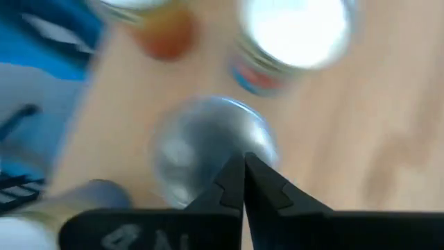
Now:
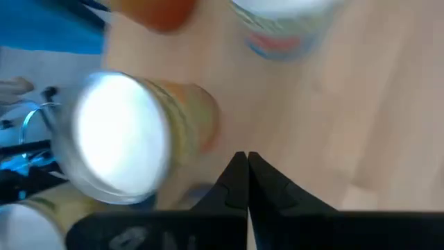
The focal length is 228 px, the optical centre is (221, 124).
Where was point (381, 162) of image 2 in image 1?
[323, 179]
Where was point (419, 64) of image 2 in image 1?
[346, 101]
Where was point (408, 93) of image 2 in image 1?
[340, 123]
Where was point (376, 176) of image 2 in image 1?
[319, 191]
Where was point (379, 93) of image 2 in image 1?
[320, 122]
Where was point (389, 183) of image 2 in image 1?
[329, 197]
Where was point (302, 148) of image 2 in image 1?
hidden
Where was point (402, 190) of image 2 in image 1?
[338, 202]
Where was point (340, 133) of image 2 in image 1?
[292, 154]
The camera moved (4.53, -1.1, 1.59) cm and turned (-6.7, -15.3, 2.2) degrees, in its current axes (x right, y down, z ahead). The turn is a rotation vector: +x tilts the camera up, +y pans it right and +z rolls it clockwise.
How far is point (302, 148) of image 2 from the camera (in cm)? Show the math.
Match in image 1: hidden, so can't triangulate
Estimated depth ≈ 33.0 cm
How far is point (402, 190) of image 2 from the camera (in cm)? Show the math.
Match in image 1: (338, 202)
Lens distortion: small
Without the rotation = (338, 202) rotated by (6.7, 15.3, -2.2) degrees = (426, 179)
Parallax in x = 426 - 402 = 24 px
Pixels from centre = 426 - 221 = 205 px
Depth = (focal length * move right - pixels from centre * move ahead) / parallax = (228 * 4.53 - 205 * 1.59) / 24 = (1032.84 - 325.95) / 24 = 706.89 / 24 = 29.5 cm
